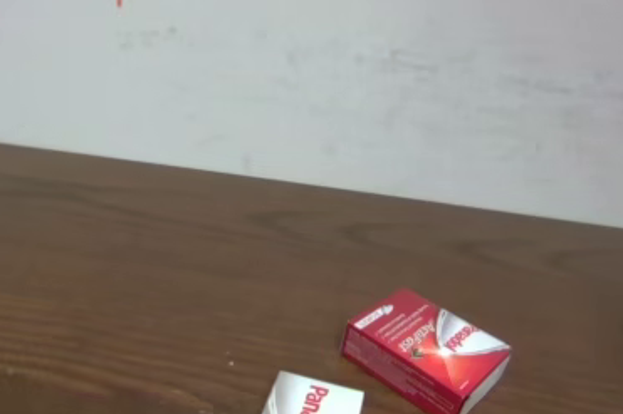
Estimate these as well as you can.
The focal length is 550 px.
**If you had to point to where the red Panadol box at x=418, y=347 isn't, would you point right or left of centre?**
left

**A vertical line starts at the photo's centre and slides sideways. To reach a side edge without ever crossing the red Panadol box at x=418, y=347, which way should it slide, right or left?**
left

